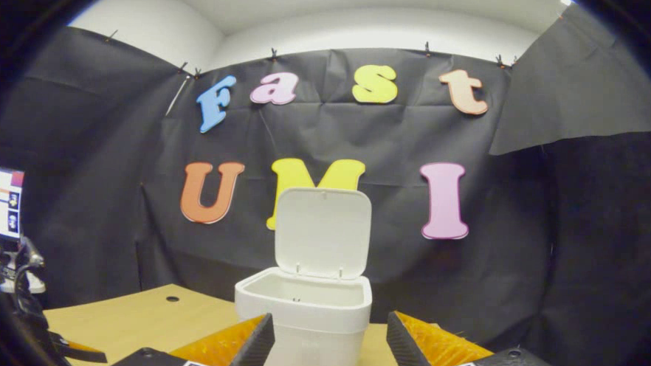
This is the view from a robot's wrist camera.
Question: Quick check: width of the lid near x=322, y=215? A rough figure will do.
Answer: approx. 19 cm

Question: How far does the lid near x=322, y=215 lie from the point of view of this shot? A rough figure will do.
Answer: approx. 47 cm

